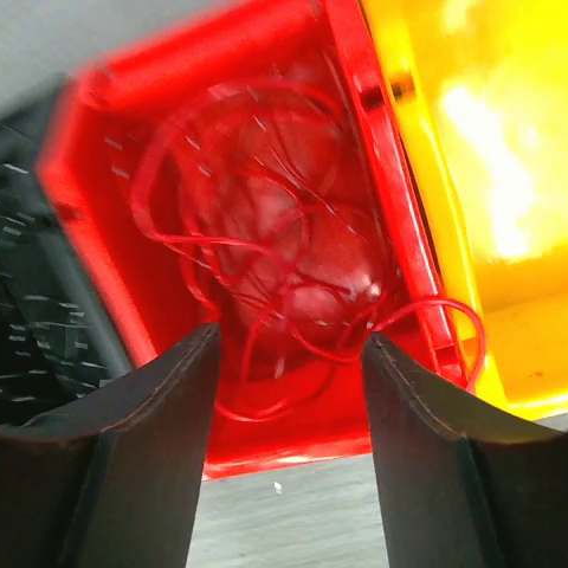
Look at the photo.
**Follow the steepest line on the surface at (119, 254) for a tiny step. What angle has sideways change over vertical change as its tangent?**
About 1 degree.

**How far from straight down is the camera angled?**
About 23 degrees.

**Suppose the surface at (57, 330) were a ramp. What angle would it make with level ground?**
About 4 degrees.

